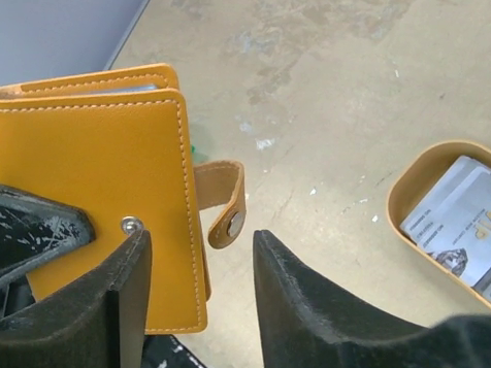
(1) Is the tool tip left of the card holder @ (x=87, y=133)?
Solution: No
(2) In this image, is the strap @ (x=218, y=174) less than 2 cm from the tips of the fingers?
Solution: No
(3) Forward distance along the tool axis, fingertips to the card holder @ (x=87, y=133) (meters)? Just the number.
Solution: 0.030
